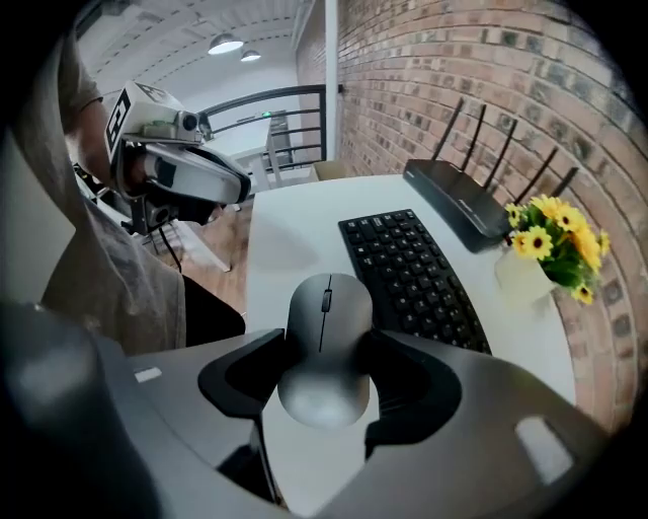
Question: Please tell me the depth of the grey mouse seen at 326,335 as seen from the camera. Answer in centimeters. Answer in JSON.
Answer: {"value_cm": 8.5}

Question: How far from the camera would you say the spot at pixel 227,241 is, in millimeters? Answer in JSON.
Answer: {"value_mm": 1188}

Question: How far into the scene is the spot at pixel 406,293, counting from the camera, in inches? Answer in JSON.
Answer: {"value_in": 6.0}

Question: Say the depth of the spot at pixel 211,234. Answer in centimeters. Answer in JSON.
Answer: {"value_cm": 125.1}

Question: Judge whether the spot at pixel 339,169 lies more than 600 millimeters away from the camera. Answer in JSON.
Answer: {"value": true}

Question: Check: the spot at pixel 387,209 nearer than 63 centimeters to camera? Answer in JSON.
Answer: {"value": true}

